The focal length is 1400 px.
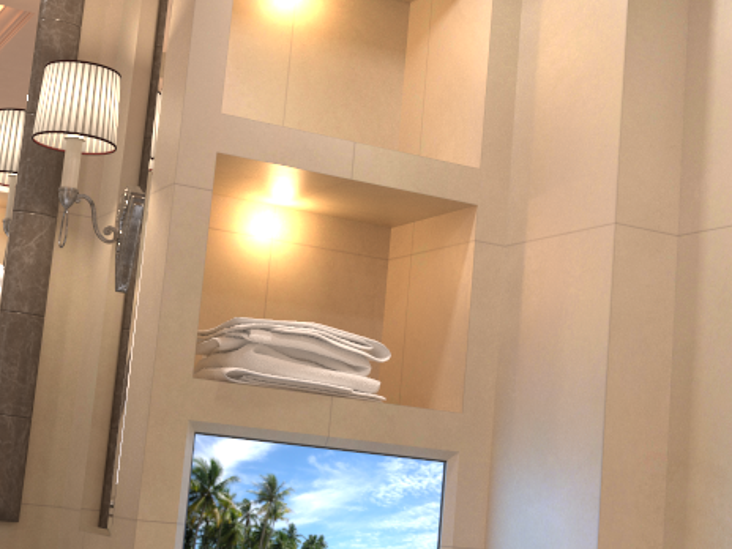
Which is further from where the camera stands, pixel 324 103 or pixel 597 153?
pixel 324 103

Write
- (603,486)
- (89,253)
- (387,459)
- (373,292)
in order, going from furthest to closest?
(373,292)
(89,253)
(387,459)
(603,486)

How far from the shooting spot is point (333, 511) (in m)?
2.79

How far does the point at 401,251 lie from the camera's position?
327 centimetres

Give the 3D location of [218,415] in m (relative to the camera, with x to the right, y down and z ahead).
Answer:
(-0.28, 0.27, 2.67)

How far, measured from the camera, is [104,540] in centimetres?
272

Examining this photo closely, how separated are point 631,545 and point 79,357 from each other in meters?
1.24

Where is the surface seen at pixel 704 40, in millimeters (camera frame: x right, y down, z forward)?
(662, -460, 2781)

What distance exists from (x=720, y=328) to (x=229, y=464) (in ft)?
3.13

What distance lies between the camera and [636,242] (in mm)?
2717

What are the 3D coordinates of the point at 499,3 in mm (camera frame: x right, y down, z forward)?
(291, -594, 3082)

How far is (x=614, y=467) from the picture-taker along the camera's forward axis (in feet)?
8.65

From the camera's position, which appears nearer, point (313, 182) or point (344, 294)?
point (313, 182)

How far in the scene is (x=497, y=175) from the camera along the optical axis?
3032 millimetres

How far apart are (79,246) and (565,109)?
43.2 inches

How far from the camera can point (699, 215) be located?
8.91 ft

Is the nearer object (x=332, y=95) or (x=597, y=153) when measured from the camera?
(x=597, y=153)

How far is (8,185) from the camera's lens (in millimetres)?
2999

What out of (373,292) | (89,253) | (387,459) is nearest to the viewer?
(387,459)

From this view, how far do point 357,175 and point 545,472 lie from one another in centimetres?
70

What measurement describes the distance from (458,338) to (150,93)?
83 cm

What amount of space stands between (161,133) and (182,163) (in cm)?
14

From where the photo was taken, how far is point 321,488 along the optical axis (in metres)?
2.78
